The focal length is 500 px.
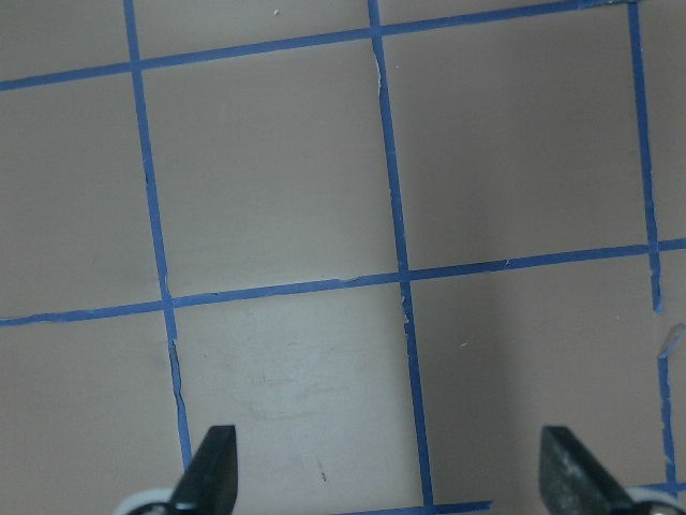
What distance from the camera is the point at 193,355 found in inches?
19.96

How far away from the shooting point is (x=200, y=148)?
19.46 inches

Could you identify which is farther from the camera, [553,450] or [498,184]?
[498,184]

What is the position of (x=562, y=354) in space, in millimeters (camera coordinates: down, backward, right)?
(97, -490, 212)

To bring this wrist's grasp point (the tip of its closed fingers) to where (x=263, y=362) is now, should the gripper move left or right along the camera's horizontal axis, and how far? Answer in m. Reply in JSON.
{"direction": "left", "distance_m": 0.098}

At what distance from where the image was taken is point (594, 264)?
0.484m

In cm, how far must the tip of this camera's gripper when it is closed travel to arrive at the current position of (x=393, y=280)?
33.7

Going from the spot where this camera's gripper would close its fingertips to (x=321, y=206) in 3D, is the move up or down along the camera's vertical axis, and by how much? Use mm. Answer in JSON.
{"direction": "up", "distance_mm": 108}

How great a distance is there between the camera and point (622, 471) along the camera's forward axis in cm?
49.4

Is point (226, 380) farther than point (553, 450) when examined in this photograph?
Yes

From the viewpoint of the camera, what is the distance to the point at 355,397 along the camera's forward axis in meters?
0.502

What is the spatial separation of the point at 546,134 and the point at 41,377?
56.7cm

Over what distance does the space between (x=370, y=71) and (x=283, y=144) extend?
0.110 m

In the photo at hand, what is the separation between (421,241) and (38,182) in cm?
39.3

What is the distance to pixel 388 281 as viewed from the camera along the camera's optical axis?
0.494 m

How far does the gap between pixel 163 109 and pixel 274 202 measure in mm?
144

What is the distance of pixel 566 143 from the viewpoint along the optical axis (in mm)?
479

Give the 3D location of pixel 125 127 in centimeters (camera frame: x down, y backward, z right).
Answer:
(-13.0, -49.6, -22.2)

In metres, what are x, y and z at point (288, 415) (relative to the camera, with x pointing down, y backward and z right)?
(0.162, -0.506, -0.060)

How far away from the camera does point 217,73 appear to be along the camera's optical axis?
0.489 meters

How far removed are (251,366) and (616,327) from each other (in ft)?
1.199

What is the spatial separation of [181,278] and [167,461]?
0.631 ft

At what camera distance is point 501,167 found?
483 millimetres

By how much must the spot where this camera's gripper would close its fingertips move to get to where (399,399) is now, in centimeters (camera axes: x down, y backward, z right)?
(8.6, -34.0, 4.0)

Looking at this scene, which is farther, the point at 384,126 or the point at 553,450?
the point at 384,126
